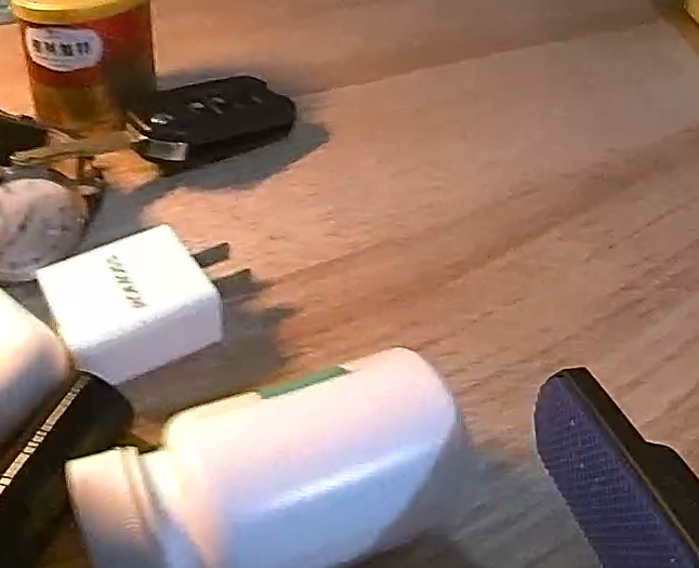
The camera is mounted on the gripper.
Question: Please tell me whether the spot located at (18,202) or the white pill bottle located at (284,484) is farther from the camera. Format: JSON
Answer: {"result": "spot located at (18,202)"}

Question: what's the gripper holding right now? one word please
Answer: nothing

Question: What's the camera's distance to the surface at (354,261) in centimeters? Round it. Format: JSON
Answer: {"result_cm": 22}

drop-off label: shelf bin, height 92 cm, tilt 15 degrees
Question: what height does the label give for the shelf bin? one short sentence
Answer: the shelf bin's height is 92 cm.

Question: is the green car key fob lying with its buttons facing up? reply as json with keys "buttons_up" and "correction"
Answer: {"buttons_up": true, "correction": "the key fob is black, not green"}

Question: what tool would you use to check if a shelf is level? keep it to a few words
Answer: a spirit level

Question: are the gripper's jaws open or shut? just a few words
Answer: they're open

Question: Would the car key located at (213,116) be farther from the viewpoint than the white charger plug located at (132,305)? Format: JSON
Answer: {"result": true}

